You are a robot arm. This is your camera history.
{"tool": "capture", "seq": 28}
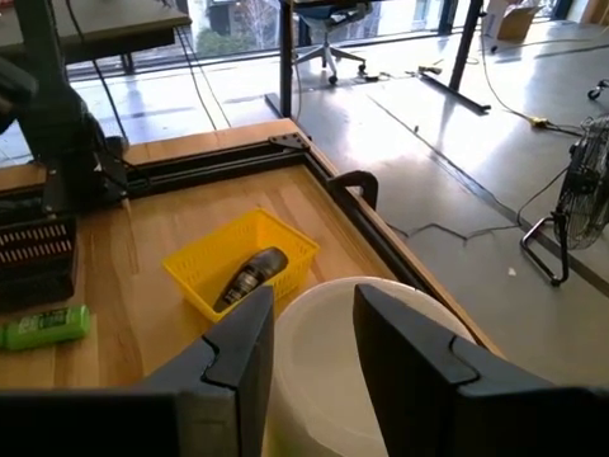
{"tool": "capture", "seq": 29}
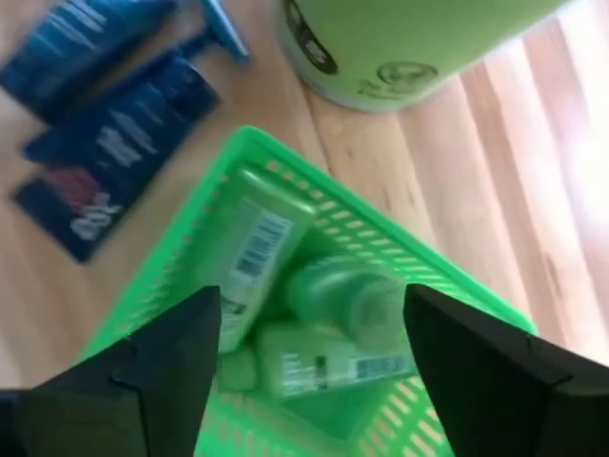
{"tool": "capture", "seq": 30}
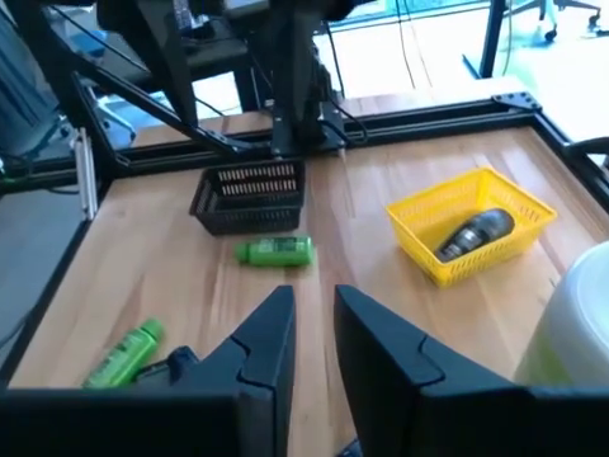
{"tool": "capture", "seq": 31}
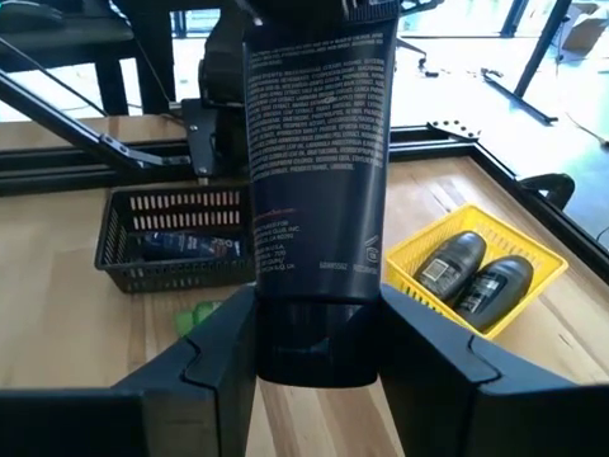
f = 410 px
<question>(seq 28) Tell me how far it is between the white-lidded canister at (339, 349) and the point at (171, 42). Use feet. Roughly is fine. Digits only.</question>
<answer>3</answer>
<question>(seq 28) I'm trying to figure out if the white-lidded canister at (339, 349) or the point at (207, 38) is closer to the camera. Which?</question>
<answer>white-lidded canister at (339, 349)</answer>
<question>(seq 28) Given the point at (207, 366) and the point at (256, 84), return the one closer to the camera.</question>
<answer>point at (207, 366)</answer>
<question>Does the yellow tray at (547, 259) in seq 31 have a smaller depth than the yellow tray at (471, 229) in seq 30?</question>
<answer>Yep</answer>
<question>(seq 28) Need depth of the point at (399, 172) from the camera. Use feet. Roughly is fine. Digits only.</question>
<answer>8</answer>
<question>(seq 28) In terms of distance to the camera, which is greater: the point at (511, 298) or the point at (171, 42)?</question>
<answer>point at (511, 298)</answer>
